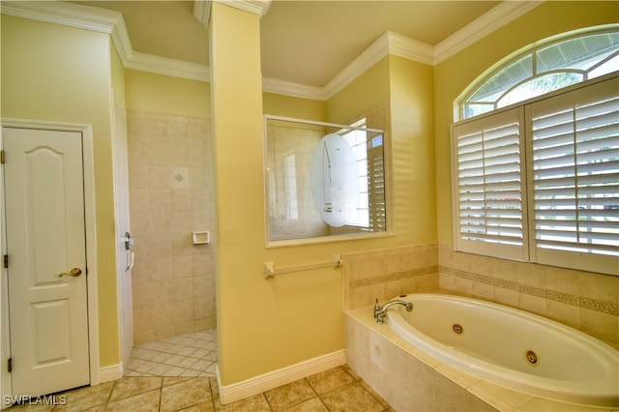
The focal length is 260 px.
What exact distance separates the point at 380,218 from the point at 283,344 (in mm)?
1324

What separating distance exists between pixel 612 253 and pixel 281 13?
270cm

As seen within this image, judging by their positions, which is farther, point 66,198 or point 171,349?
point 171,349

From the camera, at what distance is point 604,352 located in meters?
1.39

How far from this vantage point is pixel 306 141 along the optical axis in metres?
2.15

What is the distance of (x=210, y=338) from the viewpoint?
264 centimetres

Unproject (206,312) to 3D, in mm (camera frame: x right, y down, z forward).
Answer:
(-1088, 1129, 2785)

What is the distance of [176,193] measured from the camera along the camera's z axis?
2646 mm

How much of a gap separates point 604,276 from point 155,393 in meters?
3.02

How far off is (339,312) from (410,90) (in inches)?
82.5

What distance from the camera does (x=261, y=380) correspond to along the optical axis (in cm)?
186

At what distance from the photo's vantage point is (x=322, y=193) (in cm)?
219

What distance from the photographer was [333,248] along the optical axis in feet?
7.00

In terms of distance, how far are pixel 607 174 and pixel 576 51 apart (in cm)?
85

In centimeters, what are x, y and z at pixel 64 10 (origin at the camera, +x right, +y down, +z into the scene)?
(-170, -136, 183)

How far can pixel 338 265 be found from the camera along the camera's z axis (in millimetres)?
2117

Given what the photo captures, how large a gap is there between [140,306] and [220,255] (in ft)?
4.76

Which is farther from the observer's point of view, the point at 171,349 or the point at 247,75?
the point at 171,349

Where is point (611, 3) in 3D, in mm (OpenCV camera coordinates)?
(1768, -1185, 1542)

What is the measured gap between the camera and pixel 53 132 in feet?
6.07
